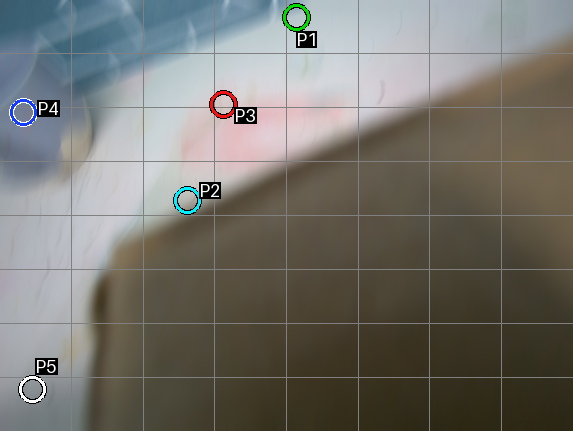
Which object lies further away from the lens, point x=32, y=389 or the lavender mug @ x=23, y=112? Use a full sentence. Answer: Between point x=32, y=389 and the lavender mug @ x=23, y=112, the one lying at greater depth is the lavender mug @ x=23, y=112.
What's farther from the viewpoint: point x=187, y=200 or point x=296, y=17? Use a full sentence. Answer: Depth comparison of point x=187, y=200 and point x=296, y=17: the farther is point x=296, y=17.
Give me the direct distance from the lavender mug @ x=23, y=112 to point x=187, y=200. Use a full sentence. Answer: The straight-line distance between the lavender mug @ x=23, y=112 and point x=187, y=200 is 6.0 in.
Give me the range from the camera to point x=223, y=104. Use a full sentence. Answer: By my estimate, point x=223, y=104 is 10.9 in from the camera.
